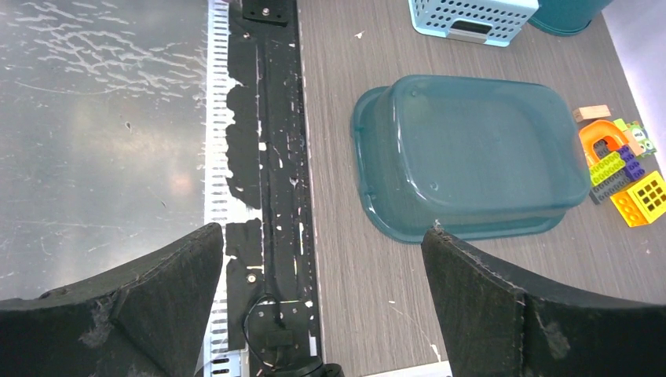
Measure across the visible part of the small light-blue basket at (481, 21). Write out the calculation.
Actual size ≈ 20.1 cm
Edge pixels: (412, 23), (523, 23)
Size in the image = 523 - 412 = 111 px
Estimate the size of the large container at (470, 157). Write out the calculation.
Actual size ≈ 33.4 cm
Edge pixels: (357, 162), (581, 149)
Size in the image = sqrt((581 - 357)^2 + (162 - 149)^2) = 224 px
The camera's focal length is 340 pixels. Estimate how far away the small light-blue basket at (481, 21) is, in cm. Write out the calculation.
Distance = focal length * actual size / size in the image = 340 * 20.1 / 111 = 61.6 cm
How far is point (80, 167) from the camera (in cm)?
39.3
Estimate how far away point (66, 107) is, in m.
0.408
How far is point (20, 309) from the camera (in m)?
0.052
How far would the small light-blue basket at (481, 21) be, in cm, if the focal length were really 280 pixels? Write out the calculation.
Distance = focal length * actual size / size in the image = 280 * 20.1 / 111 = 50.7 cm
